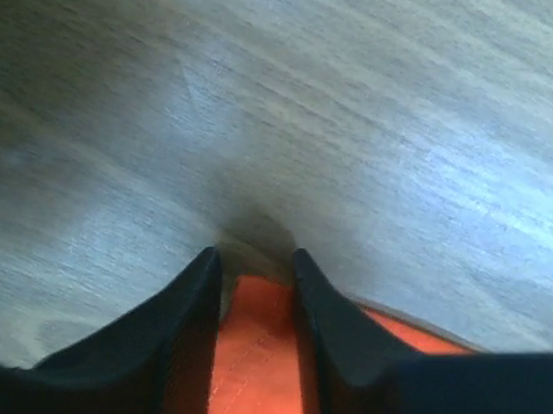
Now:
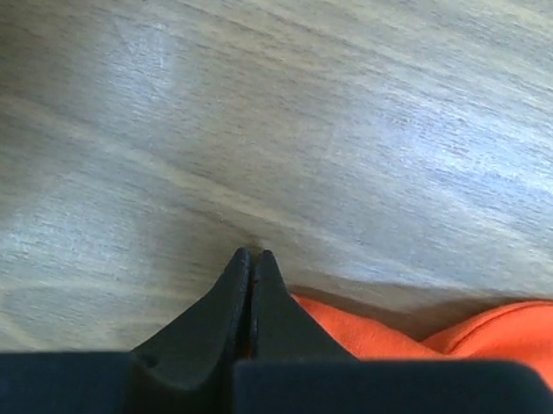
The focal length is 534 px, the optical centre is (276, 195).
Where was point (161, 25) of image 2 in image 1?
[231, 98]
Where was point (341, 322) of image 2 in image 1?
hidden
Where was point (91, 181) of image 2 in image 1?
[142, 232]
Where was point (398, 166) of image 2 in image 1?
[436, 260]
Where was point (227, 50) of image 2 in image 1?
[289, 130]
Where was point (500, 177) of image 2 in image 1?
[535, 285]
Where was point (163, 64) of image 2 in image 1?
[227, 134]
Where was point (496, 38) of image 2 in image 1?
[550, 153]
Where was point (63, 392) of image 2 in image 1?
on the gripper
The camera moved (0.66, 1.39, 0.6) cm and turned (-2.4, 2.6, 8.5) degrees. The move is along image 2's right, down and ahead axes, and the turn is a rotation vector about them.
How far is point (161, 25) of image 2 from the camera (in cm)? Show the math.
In image 1: (231, 98)
Lens distortion: small
Without the rotation = (231, 98) rotated by (2.4, -2.6, -8.5) degrees = (190, 84)
Shift in y = 84 − 25 = 59 px
Pixels from centre = 84 − 195 = -111 px
Depth = (focal length × move down − pixels from centre × move ahead) ÷ shift = (534 × 1.39 − (-111) × 0.6) ÷ 59 = (742.26 − (-66.6)) ÷ 59 = 808.86 ÷ 59 = 13.7 cm
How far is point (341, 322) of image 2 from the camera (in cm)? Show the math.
In image 1: hidden, so can't triangulate
Estimated depth ≈ 15.5 cm
